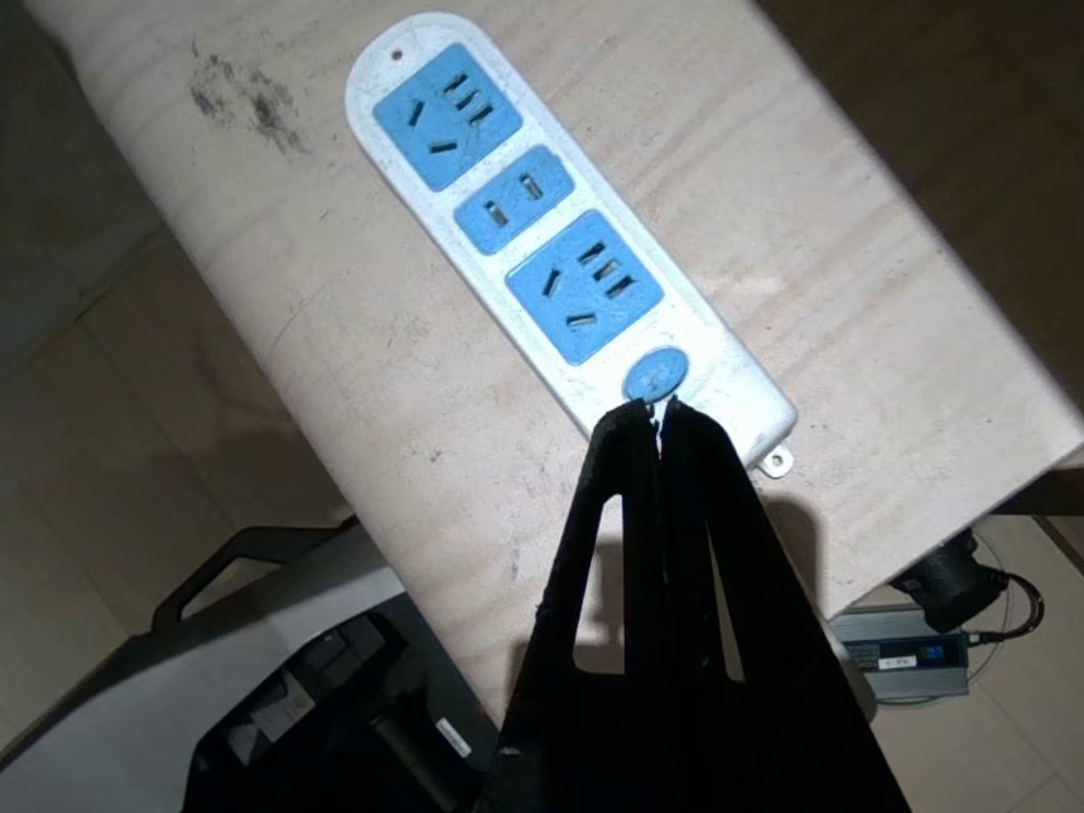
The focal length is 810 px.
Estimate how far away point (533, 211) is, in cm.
24.6
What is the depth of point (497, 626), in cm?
24.3
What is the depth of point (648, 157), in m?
0.249
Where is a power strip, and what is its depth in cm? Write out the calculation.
Location: (611, 323)
Edge pixels: (498, 323), (632, 212)
Apparent size = √((632 - 498)² + (323 - 212)²) = 174 px
Actual size ≈ 5.2 cm
Depth = focal length · actual size / apparent size = 810 · 5.2 / 174 = 24.2 cm
